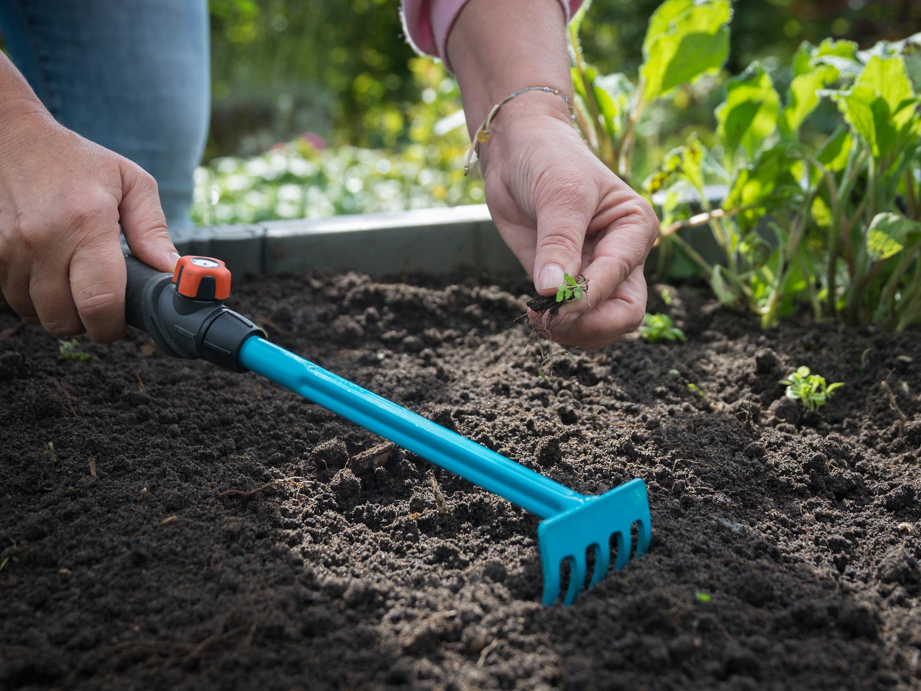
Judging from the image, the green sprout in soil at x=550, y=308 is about 6.0 cm long.
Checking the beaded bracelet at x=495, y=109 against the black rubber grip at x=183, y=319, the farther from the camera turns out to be the beaded bracelet.
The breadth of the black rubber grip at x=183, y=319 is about 4.4 cm.
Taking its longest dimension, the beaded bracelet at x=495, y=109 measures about 8.4 cm.
